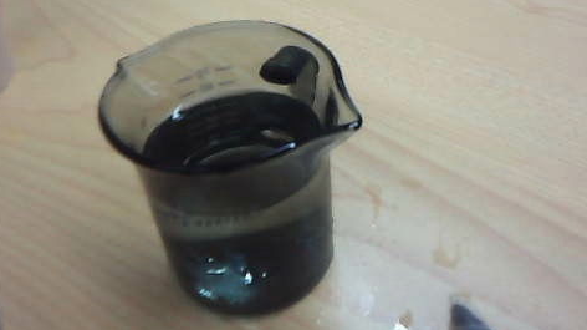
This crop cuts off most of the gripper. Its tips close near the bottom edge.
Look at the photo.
how much further does the gripper need to advance to be level with the coconut rum near (229,137)
Give it in centimeters. around 7.0 cm
